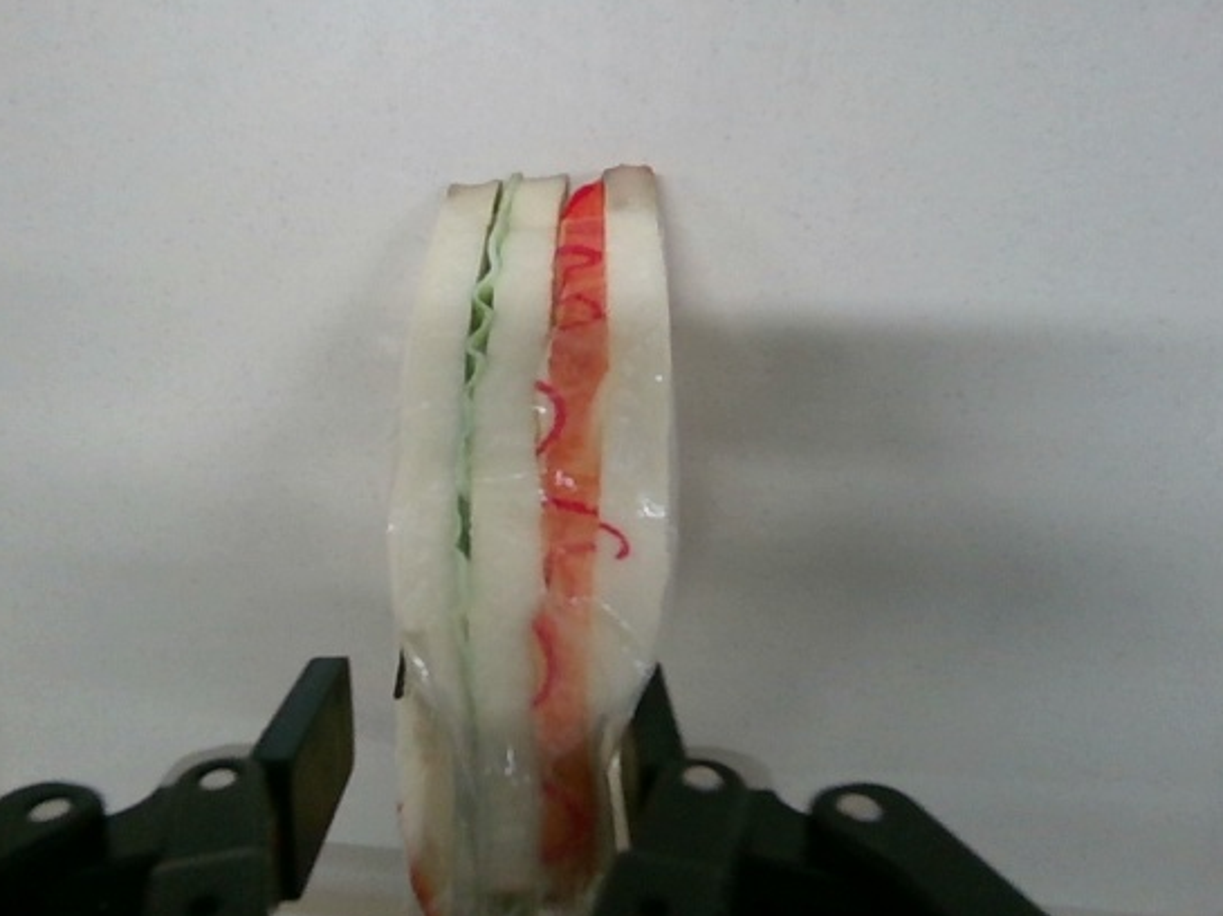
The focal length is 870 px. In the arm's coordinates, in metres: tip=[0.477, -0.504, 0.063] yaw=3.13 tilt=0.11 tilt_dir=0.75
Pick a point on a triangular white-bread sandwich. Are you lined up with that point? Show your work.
Triangular white-bread sandwich: pixel (530, 521)
Spot straight below the gripper: (489, 699)
Offset right in the picture ≈ 0.010 m
Offset up in the picture ≈ 0.041 m
Picture right, in the arm's axes = (cos(yaw), sin(yaw)) = (cos(3.13), sin(3.13)) = (-1.000, 0.012)
Picture up, in the arm's axes = (-sin(yaw), cos(yaw)) = (-0.012, -1.000)
Move = offset right × picture right + offset up × picture up = 0.010 × (-1.000, 0.012) + 0.041 × (-0.012, -1.000) = (-0.010, -0.041) m
Goal = tip + move = (0.477, -0.504) + (-0.010, -0.041) = (0.467, -0.545) m
Distance to move = √((-0.010)² + (-0.041)²) = 0.042 m
Lined up (within 0.02 m)? 0.042 ≥ 0.02, so no
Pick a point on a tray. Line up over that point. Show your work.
Tray: pixel (155, 117)
Spot straight below the gripper: (489, 699)
Offset right in the picture ≈ -0.082 m
Offset up in the picture ≈ 0.110 m
Picture right, in the arm's axes = (cos(yaw), sin(yaw)) = (cos(3.13), sin(3.13)) = (-1.000, 0.012)
Picture up, in the arm's axes = (-sin(yaw), cos(yaw)) = (-0.012, -1.000)
Move = offset right × picture right + offset up × picture up = -0.082 × (-1.000, 0.012) + 0.110 × (-0.012, -1.000) = (0.081, -0.111) m
Goal = tip + move = (0.477, -0.504) + (0.081, -0.111) = (0.558, -0.615) m
Distance to move = √(0.081² + (-0.111)²) = 0.137 m
Lined up before moving (within 0.02 m)? 0.137 ≥ 0.02, so no
